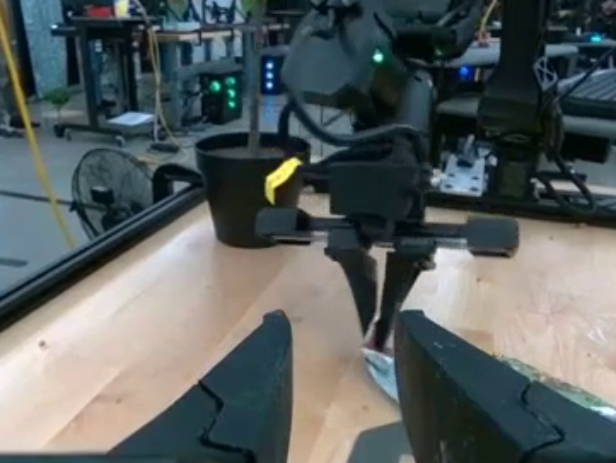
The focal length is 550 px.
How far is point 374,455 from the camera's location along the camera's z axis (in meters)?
0.305

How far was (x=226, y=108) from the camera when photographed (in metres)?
4.864

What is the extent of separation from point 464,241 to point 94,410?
255 millimetres

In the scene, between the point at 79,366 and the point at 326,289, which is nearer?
the point at 79,366

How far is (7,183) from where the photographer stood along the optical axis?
10.790 ft

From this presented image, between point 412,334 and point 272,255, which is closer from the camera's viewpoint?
point 412,334

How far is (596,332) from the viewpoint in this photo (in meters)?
0.432

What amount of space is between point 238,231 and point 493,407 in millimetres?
491

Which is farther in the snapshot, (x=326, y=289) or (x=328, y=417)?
(x=326, y=289)

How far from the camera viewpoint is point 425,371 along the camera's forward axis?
0.086 metres

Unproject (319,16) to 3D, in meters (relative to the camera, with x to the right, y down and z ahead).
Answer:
(0.007, -0.136, 0.350)

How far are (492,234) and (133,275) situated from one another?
0.312 metres

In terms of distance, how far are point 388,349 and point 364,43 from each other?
0.202m

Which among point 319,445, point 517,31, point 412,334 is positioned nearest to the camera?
point 412,334

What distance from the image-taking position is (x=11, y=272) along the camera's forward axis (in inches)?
90.83

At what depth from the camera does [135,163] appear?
6.215 feet

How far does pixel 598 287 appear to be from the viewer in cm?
50.3

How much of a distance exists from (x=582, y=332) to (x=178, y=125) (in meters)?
4.430

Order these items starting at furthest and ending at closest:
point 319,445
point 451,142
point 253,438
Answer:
point 451,142 > point 319,445 > point 253,438

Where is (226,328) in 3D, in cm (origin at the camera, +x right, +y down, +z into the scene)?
(-6.3, 7.4, 42.0)

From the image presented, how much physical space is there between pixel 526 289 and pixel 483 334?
97 millimetres

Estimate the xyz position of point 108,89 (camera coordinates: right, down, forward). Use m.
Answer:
(-1.603, -1.136, 4.367)

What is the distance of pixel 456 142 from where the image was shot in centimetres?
105.7
